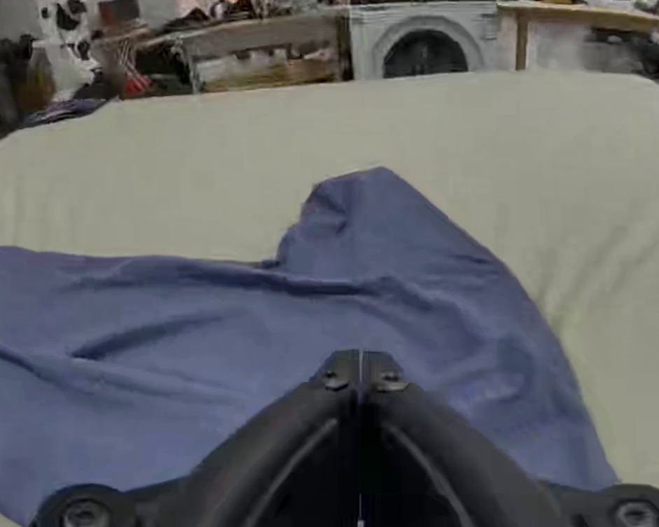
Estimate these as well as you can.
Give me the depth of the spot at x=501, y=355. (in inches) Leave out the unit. 11.2
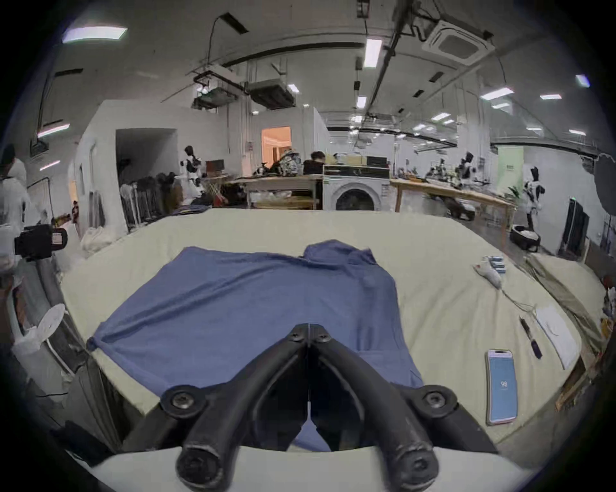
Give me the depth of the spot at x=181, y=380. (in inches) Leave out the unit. 7.7
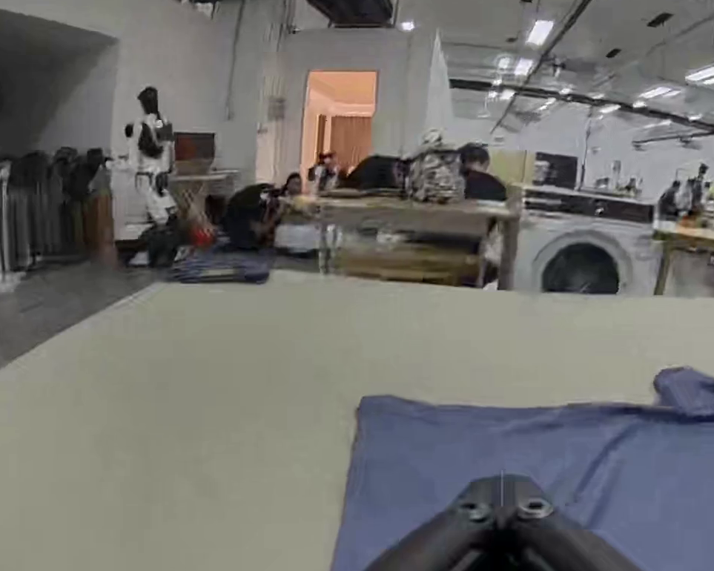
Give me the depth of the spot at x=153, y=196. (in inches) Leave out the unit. 142.1
